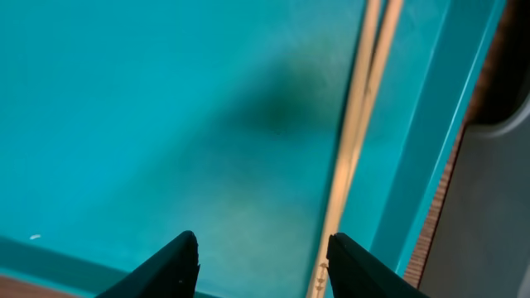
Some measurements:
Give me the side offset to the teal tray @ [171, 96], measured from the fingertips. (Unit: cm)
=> left by 5.3 centimeters
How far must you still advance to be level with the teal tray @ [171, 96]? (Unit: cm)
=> roughly 8.1 centimeters
